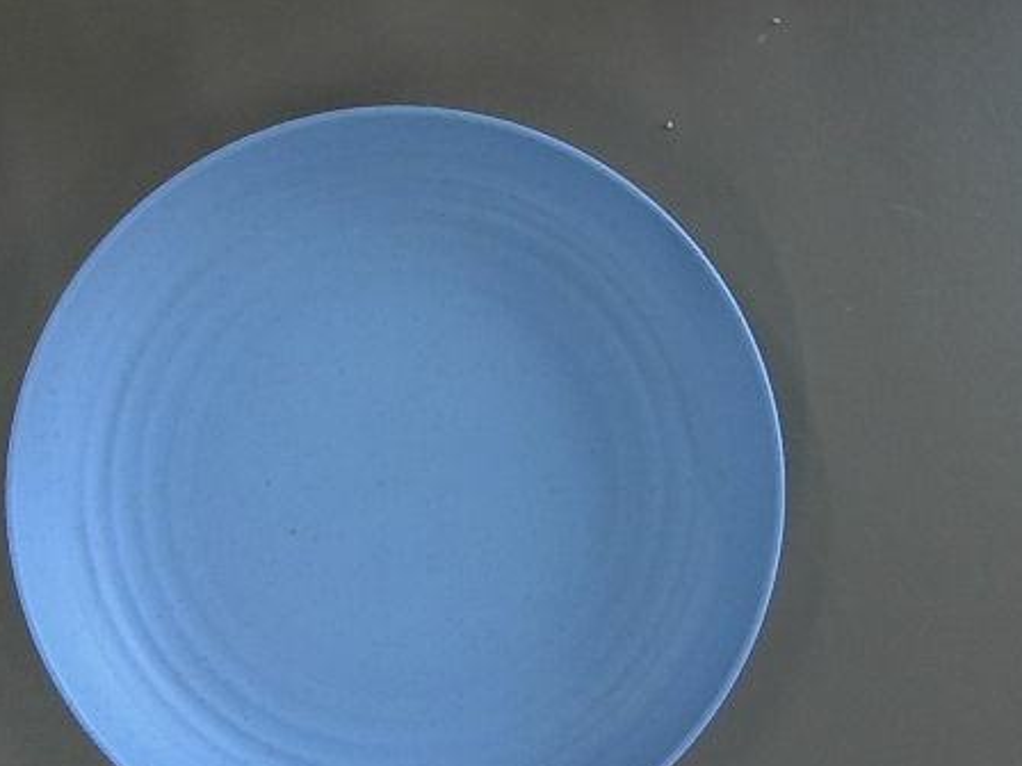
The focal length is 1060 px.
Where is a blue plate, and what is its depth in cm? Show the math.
Position in the image: (398, 493)
Endpoints: (7, 493), (783, 493)
Size in pixels = 783 - 7 = 776 px
Physical size ~ 23.0 cm
Distance = focal length * physical size / size in pixels = 1060 * 23.0 / 776 = 31.4 cm
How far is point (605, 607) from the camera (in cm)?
33.5
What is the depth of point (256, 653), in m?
0.328
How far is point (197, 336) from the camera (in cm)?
32.4
